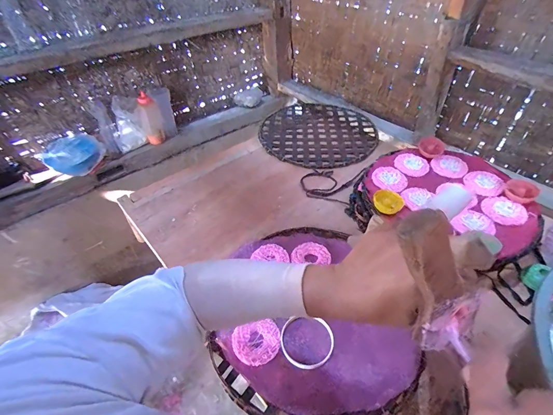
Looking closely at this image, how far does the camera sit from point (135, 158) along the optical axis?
1118 mm

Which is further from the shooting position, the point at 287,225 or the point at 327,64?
the point at 327,64

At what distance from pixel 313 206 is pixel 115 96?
34.17 inches

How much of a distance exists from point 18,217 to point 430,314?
3.872 ft

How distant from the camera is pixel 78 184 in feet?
3.372

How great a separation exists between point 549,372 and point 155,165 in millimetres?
1187

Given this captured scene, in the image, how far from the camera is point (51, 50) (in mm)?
886

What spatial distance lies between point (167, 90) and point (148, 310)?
44.62 inches

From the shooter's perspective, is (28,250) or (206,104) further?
(206,104)

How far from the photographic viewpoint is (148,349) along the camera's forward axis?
27.3cm

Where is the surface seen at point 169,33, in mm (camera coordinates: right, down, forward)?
(-367, -597, 1038)

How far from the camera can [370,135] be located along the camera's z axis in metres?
1.017

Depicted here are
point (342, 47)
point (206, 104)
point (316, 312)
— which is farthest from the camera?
point (206, 104)

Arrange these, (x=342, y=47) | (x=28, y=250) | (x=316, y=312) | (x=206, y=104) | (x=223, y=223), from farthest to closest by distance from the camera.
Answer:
(x=206, y=104) → (x=342, y=47) → (x=28, y=250) → (x=223, y=223) → (x=316, y=312)

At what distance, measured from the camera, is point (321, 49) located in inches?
49.24

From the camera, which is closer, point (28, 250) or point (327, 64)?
point (28, 250)

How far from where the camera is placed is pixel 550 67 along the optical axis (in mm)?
659

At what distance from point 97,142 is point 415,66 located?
1.105 meters

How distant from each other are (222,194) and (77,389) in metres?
0.613

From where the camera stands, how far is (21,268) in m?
1.030

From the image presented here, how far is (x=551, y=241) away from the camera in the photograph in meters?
0.655

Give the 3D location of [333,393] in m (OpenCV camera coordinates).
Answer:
(0.087, 0.283, 0.458)

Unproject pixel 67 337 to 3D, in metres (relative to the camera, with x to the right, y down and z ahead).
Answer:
(-0.159, 0.100, 0.230)
